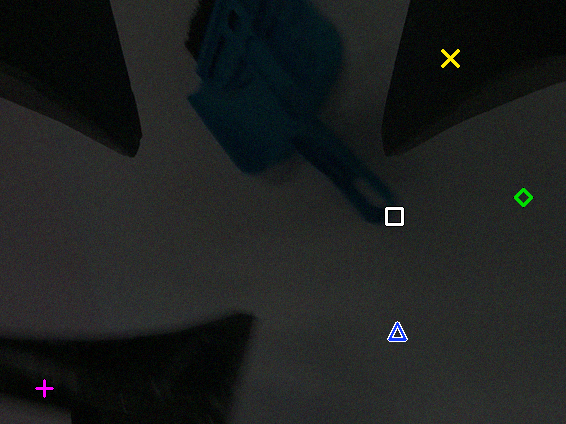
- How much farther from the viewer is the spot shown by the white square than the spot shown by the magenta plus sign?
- around 98 mm
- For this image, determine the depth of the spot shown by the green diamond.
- around 191 mm
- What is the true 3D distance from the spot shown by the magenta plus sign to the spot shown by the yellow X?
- around 161 mm
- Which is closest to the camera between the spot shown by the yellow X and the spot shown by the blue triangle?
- the spot shown by the yellow X
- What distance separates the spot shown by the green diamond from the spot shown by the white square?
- around 66 mm
